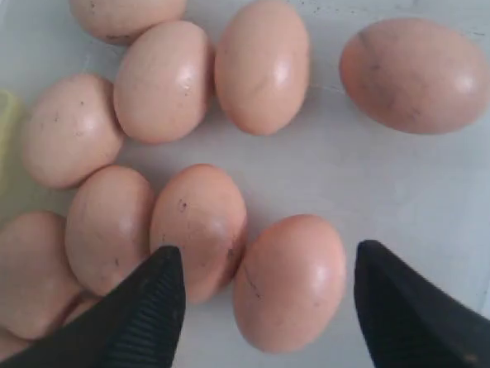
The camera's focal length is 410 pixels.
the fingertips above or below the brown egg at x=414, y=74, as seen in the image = below
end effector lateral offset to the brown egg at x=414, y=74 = right 0.05 m
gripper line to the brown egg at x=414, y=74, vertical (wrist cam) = up 0.05 m
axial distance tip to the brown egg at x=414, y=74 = 0.05 m
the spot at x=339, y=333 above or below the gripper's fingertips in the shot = below
